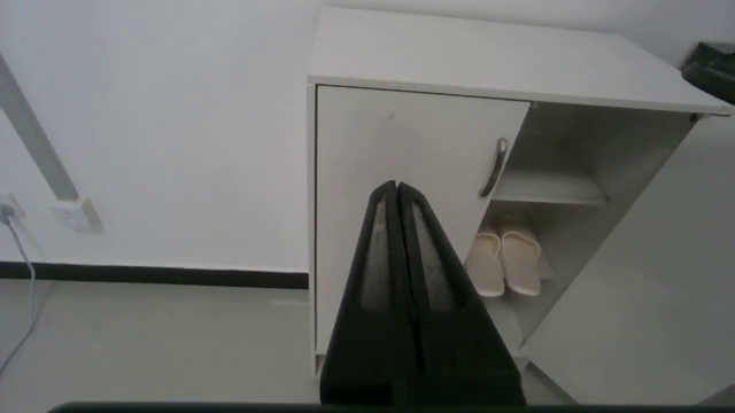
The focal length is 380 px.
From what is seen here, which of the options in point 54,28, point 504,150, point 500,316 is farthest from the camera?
point 500,316

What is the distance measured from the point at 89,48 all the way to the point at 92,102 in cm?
7.4

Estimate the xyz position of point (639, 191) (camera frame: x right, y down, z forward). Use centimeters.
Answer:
(29.2, -1.8, 40.1)

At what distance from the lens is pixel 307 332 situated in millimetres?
702

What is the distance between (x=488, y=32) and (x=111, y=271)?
0.754 meters

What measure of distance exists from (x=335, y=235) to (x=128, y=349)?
20.66 inches

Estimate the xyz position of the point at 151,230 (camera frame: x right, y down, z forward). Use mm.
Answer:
(-371, 38, 651)

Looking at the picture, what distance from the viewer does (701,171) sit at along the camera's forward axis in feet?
1.124

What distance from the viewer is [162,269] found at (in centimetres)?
71.2

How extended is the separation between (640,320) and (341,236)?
37.1 cm

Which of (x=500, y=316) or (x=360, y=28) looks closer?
(x=360, y=28)

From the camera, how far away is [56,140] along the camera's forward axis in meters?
0.532

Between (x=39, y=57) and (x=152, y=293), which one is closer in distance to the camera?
(x=39, y=57)

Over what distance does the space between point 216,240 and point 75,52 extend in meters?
0.338

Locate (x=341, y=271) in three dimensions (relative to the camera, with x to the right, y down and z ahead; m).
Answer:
(-0.027, 0.070, 0.420)

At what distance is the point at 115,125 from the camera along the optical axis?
0.517 metres

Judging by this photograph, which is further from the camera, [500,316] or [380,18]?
[500,316]

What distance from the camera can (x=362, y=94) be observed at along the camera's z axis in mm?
278

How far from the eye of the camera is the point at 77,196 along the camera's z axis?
1.957 ft

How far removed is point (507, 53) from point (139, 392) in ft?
2.362

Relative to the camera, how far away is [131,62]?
46.2 cm

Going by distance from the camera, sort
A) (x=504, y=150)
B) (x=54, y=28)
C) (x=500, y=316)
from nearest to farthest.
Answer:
(x=504, y=150) < (x=54, y=28) < (x=500, y=316)

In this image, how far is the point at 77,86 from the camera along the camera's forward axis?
481 millimetres
